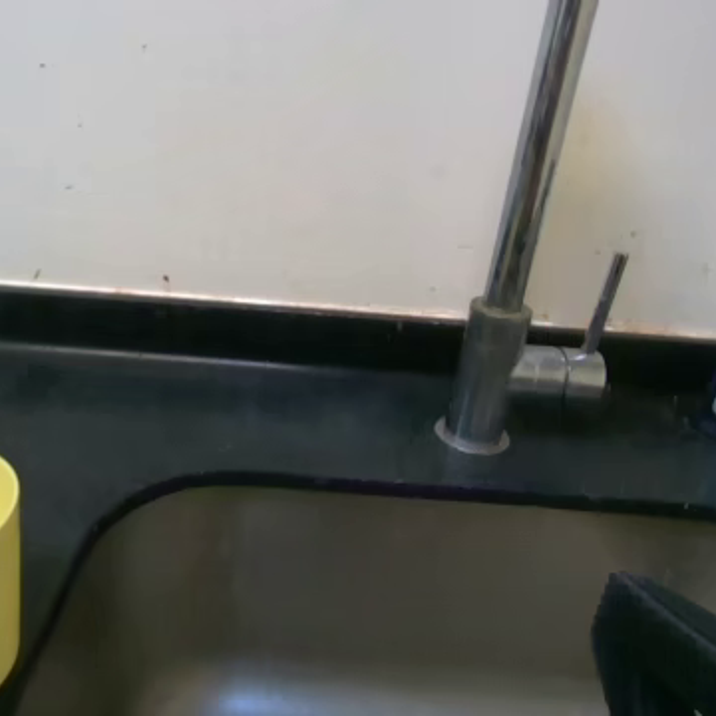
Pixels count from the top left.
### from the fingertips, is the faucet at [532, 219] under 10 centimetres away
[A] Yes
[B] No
[B] No

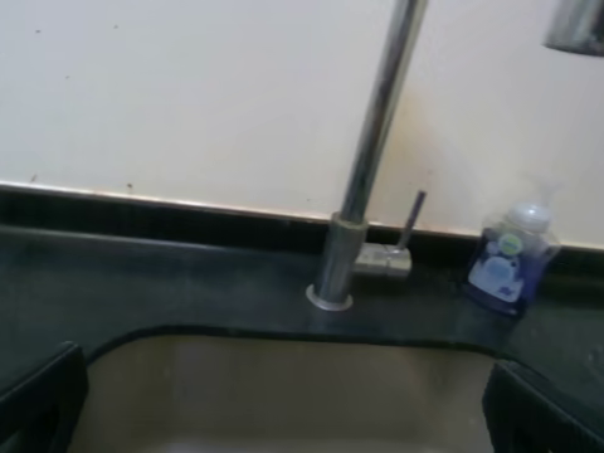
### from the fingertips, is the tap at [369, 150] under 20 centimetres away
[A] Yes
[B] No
[B] No

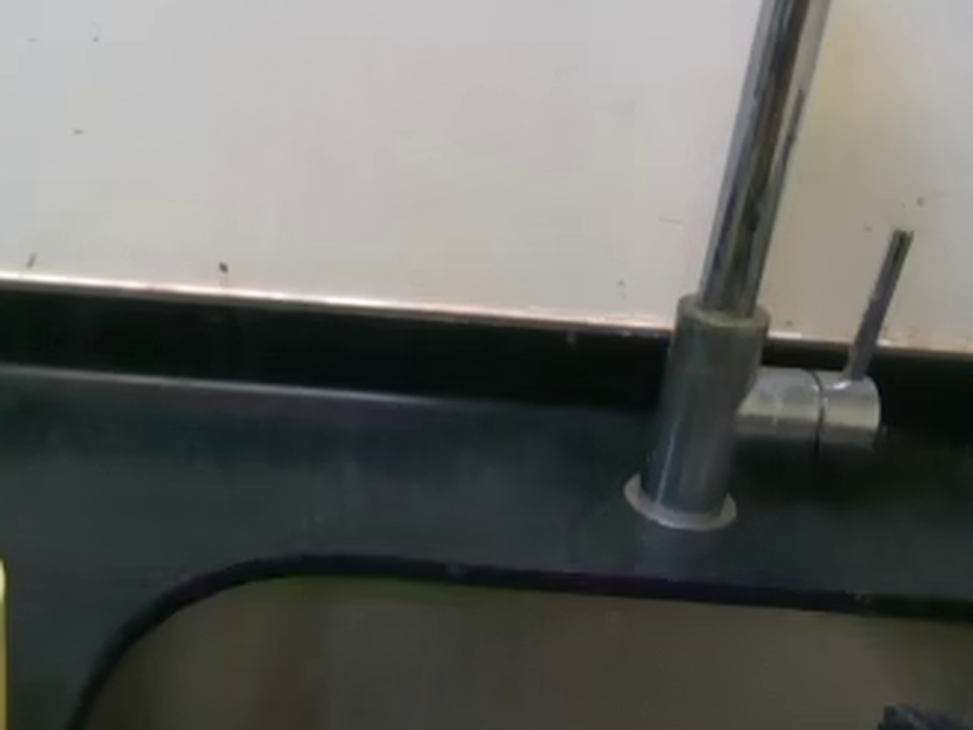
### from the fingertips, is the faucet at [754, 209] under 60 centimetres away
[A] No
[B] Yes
[B] Yes

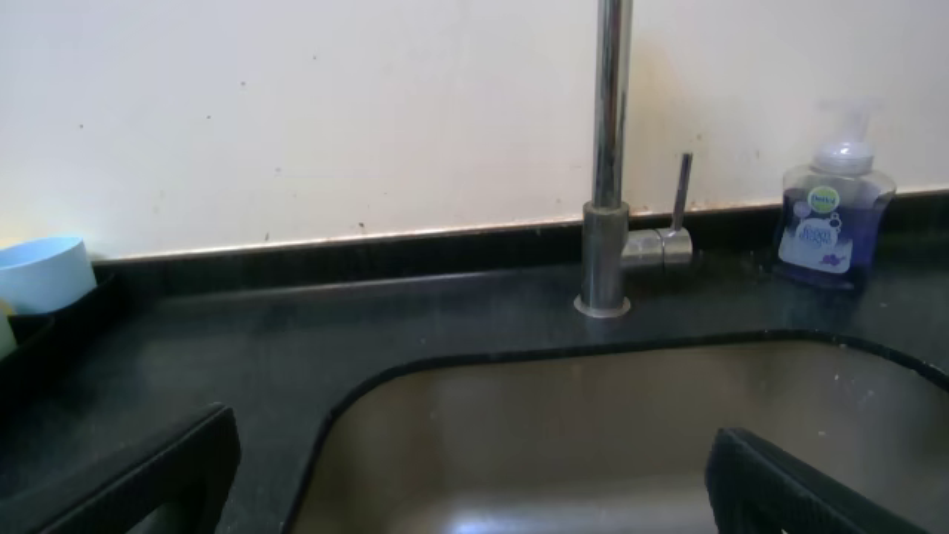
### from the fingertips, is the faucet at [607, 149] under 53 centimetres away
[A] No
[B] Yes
[B] Yes

